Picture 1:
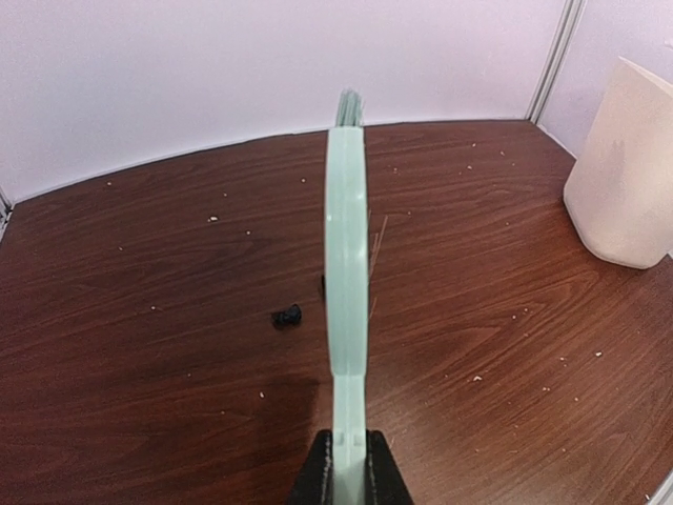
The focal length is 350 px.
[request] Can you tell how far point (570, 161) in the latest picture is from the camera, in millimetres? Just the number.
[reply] 638
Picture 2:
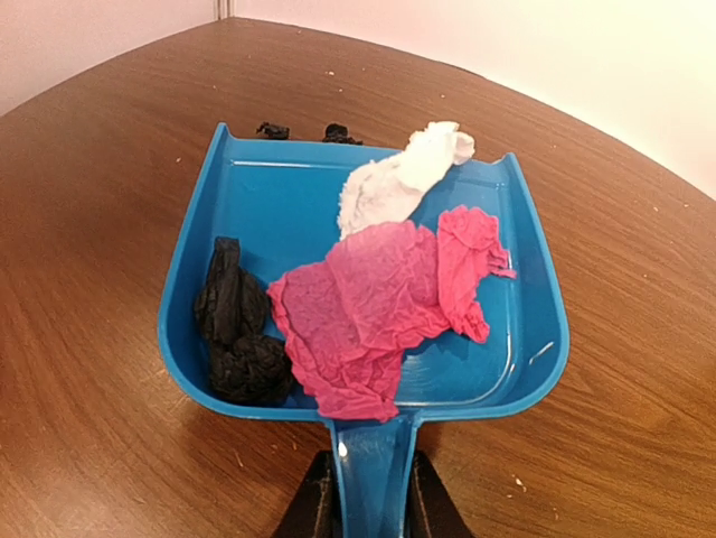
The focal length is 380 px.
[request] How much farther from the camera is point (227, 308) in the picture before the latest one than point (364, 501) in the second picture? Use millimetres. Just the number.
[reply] 268
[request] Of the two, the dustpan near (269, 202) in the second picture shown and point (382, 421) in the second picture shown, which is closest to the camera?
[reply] point (382, 421) in the second picture shown
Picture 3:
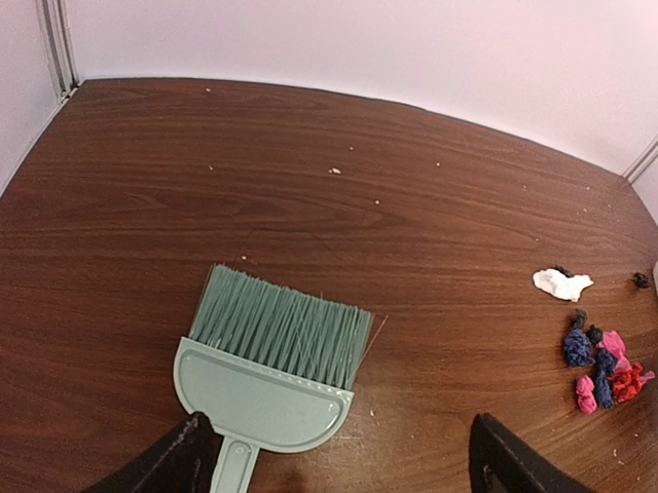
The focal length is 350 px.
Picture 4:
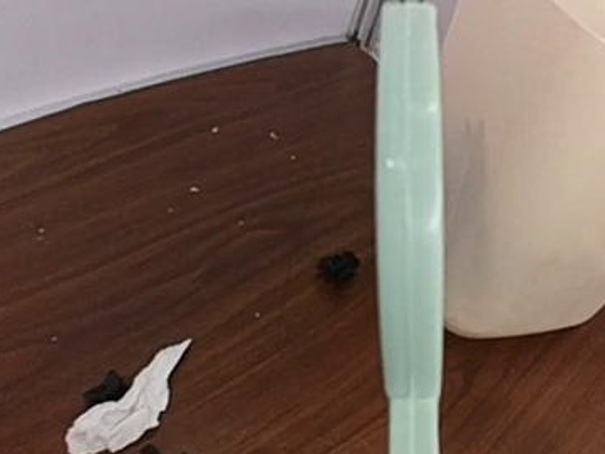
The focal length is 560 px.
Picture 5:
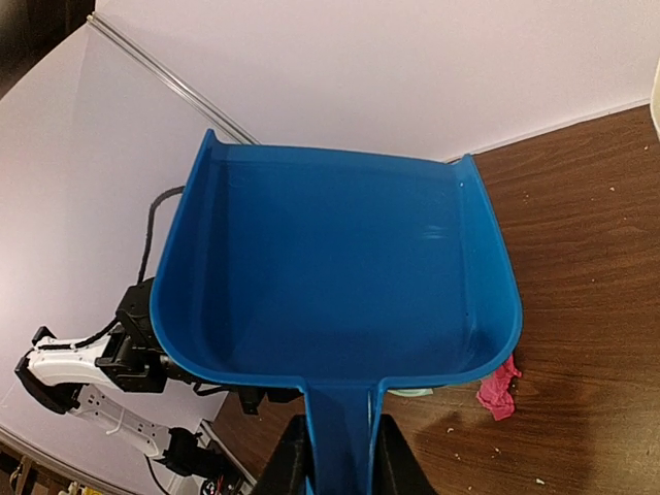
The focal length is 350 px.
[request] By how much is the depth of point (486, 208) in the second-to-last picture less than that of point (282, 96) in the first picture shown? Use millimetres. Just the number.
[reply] 196
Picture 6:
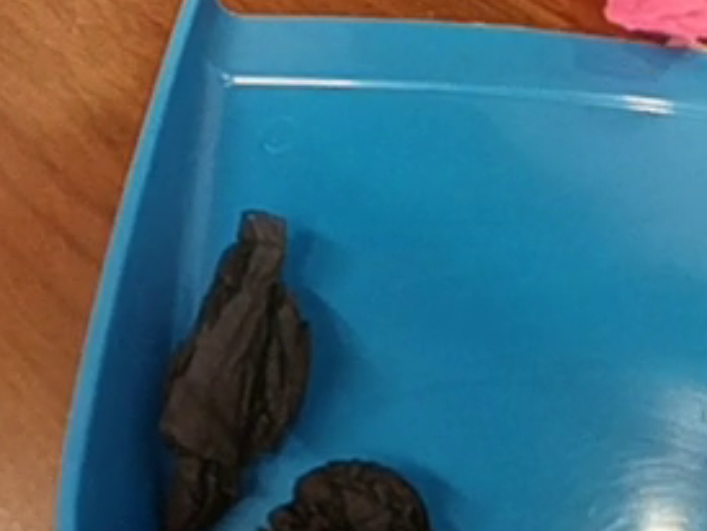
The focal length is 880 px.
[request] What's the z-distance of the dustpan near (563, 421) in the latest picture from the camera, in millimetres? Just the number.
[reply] 111
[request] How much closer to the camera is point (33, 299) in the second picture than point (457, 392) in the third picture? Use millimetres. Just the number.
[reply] 69
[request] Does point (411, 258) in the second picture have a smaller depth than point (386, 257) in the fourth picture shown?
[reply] Nope
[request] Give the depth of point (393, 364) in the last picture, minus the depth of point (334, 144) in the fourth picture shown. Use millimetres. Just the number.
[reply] -451
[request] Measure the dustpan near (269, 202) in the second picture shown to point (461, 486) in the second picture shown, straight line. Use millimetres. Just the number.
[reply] 145
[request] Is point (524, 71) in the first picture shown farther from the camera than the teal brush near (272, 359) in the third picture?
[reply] Yep
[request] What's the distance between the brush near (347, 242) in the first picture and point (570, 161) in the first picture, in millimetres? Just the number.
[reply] 770
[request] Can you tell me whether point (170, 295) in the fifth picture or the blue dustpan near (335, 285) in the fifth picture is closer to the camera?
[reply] point (170, 295) in the fifth picture
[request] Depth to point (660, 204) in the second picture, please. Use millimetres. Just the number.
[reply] 340
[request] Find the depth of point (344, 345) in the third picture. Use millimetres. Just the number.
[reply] 237
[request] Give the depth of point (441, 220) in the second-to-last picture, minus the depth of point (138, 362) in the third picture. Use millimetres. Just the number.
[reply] -57
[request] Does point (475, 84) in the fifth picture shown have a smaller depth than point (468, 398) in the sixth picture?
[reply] Nope
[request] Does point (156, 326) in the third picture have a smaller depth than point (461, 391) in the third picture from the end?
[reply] Yep
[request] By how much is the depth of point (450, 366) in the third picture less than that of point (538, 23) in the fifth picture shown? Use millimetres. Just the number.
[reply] 125
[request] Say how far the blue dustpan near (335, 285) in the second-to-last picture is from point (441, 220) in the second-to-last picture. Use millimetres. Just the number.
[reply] 55
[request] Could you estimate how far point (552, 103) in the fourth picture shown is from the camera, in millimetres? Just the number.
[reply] 273
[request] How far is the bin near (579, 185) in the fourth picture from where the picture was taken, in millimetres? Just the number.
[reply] 292
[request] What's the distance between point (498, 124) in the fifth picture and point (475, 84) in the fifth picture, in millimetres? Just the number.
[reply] 91
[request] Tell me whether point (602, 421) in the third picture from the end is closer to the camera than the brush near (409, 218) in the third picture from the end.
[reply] Nope
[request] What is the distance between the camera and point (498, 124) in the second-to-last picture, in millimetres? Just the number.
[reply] 570
